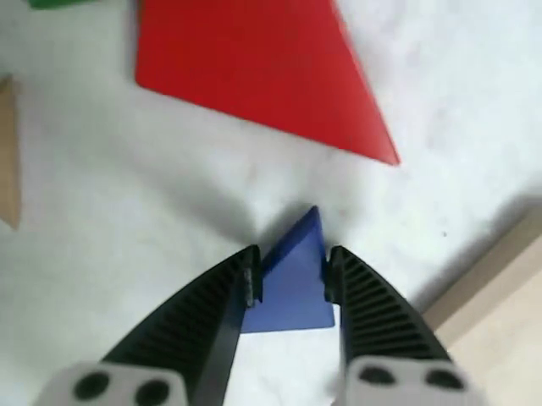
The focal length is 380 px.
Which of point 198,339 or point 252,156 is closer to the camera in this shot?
point 198,339

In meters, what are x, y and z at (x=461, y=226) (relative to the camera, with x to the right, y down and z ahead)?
(0.064, 0.010, 0.126)

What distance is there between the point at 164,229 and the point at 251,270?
3.7 centimetres

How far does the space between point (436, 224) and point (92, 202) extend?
0.116 m

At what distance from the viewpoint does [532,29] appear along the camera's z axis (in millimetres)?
95

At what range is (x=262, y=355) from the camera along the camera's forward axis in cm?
16.9

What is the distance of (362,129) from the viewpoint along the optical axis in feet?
0.351

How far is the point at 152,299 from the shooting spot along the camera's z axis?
0.155 m

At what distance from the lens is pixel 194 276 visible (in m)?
0.147

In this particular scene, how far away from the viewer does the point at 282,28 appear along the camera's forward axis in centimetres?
9.7

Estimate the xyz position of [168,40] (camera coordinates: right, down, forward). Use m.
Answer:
(-0.025, -0.041, 0.101)

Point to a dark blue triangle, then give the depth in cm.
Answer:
(291, 282), 13.4 cm

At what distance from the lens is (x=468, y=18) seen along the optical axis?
0.310 feet

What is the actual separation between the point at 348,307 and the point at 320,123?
0.050 meters

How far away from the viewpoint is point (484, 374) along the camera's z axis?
15.9 centimetres

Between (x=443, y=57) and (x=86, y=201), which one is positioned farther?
(x=86, y=201)

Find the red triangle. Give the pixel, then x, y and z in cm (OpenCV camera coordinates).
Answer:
(262,68), at (-0.1, -3.4, 10.2)

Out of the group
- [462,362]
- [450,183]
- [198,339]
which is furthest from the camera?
[462,362]

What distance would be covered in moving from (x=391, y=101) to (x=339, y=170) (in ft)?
0.082
